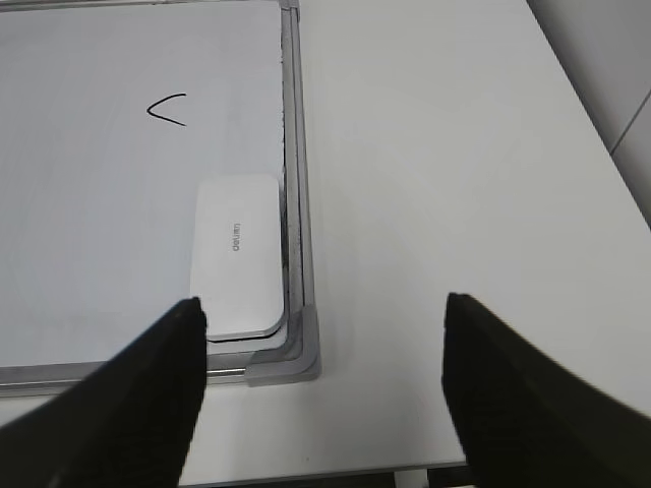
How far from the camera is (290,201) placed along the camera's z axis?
16.11 inches

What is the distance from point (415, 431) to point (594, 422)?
0.873 feet

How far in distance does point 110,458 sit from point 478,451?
0.067 meters

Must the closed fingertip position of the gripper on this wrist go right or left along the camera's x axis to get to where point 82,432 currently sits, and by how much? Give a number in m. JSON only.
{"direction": "left", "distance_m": 0.032}

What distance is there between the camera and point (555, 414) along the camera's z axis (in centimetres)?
7.2

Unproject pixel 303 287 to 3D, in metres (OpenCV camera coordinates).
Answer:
(-0.018, 0.045, 0.364)

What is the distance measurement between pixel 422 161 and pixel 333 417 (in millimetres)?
231

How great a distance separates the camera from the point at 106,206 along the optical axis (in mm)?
408

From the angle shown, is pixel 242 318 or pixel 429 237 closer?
pixel 242 318

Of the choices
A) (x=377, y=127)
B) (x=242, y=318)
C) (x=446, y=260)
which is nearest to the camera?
(x=242, y=318)

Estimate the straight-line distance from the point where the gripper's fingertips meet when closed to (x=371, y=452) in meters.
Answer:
0.221

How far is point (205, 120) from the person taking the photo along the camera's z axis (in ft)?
1.518

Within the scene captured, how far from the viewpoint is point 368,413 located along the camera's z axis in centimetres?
32.1

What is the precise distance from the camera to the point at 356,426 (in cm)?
31.7

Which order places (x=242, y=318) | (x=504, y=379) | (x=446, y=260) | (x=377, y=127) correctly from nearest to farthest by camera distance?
1. (x=504, y=379)
2. (x=242, y=318)
3. (x=446, y=260)
4. (x=377, y=127)

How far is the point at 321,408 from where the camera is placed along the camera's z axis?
0.323m

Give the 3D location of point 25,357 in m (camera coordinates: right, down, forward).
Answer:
(-0.202, 0.088, 0.336)

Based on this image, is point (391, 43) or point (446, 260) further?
point (391, 43)

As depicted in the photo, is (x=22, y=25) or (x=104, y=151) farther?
(x=22, y=25)

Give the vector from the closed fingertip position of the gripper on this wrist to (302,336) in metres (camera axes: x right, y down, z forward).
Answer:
(-0.016, 0.049, 0.216)

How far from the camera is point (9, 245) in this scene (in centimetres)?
38.7

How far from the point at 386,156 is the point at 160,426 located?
0.377 meters

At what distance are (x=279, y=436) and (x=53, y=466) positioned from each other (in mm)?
273

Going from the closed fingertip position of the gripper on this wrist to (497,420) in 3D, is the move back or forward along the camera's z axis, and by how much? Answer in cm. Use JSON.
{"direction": "back", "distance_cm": 3.2}

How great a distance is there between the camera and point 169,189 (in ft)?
1.367

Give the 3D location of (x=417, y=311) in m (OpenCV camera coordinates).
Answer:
(0.065, 0.062, 0.360)

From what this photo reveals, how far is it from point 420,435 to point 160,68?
0.414 metres
